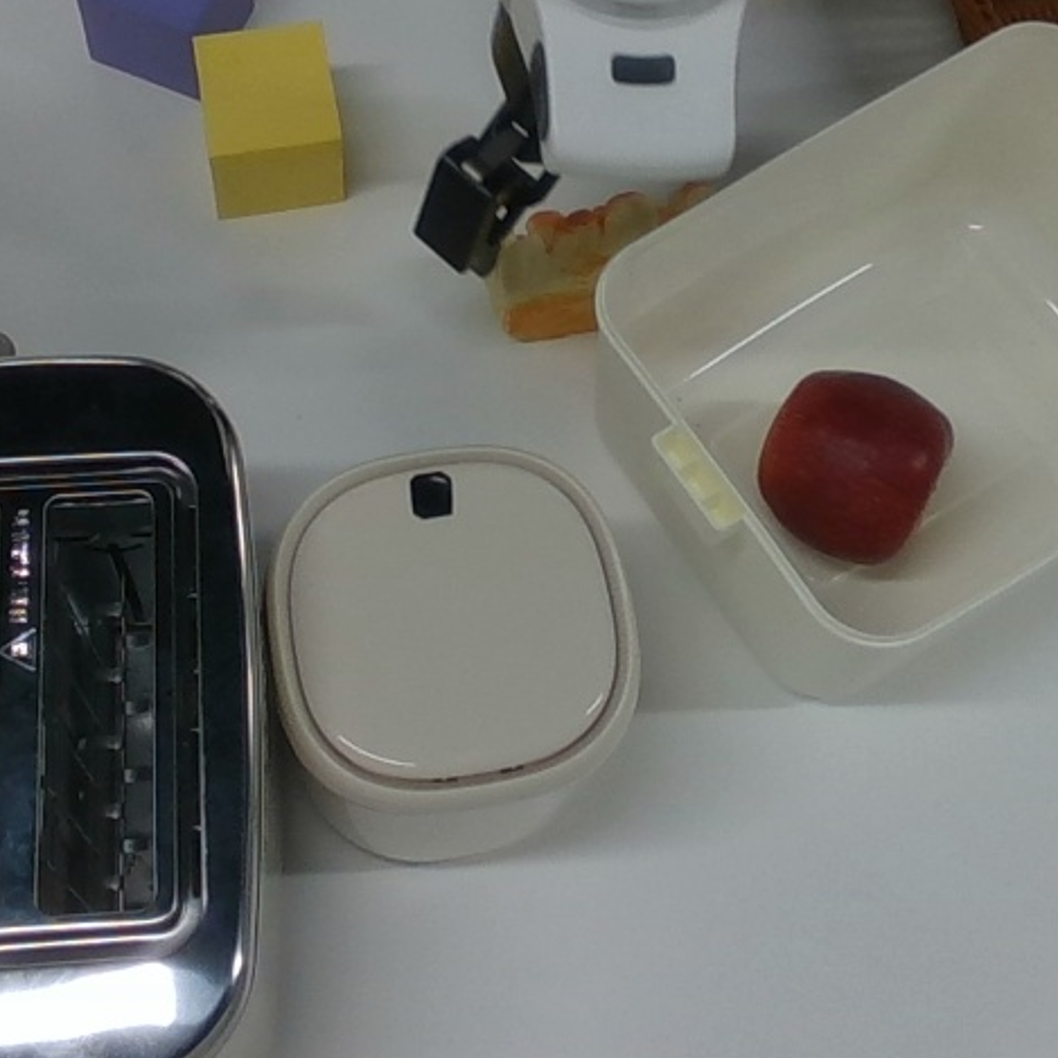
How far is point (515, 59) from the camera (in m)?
0.736
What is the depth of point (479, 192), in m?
0.758
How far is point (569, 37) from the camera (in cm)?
66.6
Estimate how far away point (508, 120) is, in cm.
76.7
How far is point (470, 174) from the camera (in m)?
0.758
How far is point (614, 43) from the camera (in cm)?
66.7
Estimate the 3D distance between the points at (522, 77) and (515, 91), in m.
0.011
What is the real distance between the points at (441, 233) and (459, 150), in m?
0.049
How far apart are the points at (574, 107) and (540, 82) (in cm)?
2.1
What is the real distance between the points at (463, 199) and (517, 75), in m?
0.055
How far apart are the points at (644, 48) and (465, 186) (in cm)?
10.6
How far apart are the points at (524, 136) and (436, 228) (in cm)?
5.6
